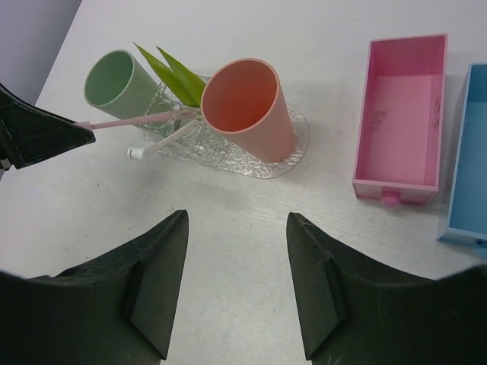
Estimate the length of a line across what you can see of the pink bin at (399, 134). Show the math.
True span ~ 17.9 cm
Edges: (394, 205), (404, 38)
Apparent span = sqrt((404 - 394)**2 + (205 - 38)**2) = 167 px
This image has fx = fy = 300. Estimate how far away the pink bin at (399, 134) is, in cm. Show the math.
Depth = focal length * true span / apparent span = 300 * 17.9 / 167 = 32.2 cm
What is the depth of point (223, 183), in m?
0.44
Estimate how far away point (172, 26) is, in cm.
57.5
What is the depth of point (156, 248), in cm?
9.6
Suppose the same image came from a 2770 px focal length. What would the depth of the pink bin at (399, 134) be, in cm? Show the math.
Depth = focal length * true span / apparent span = 2770 * 17.9 / 167 = 296.9 cm
